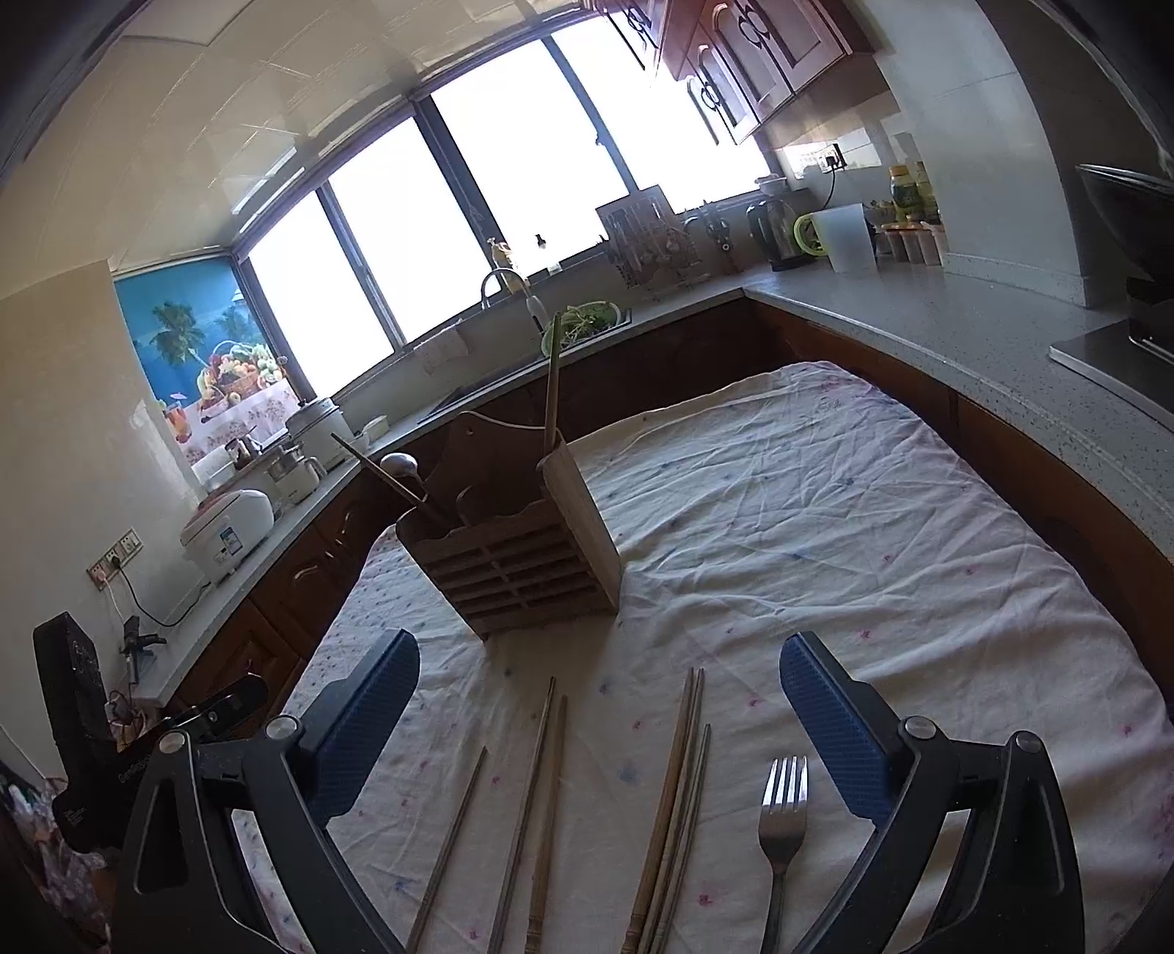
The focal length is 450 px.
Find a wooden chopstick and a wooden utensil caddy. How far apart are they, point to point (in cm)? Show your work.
Wooden chopstick: at (450, 839), depth ≈ 22.6 cm
Wooden utensil caddy: at (511, 538), depth ≈ 33.5 cm
Offset across the image ≈ 19.8 cm
Depth offset = 33.5 - 22.6 = 10.9 cm
Distance = √(offset across the image² + depth offset²) = √(19.8² + 10.9²) = 22.6 cm
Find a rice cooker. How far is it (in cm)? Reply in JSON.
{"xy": [221, 534], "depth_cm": 102.9}
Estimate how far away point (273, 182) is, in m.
1.437
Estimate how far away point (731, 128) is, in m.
1.097
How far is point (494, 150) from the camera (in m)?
1.537
